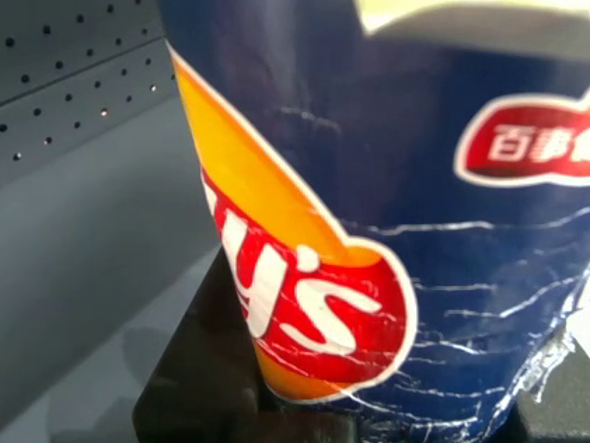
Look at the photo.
Find the distance between the surface at (x=49, y=424) and the camera. (Unit: cm) about 21.8 cm
Which is nearest the camera out of the surface at (x=23, y=288) and the surface at (x=177, y=198)? the surface at (x=23, y=288)
I want to know how far the surface at (x=30, y=213) is from the camera. (Unit: cm) about 30.6 cm
Depth of the surface at (x=46, y=302) from the viewer in cm? about 26.2 cm
Less than 60 cm between the lens and the surface at (x=79, y=168)? yes
Quick one: depth of the surface at (x=115, y=365) in cm? about 24.2 cm
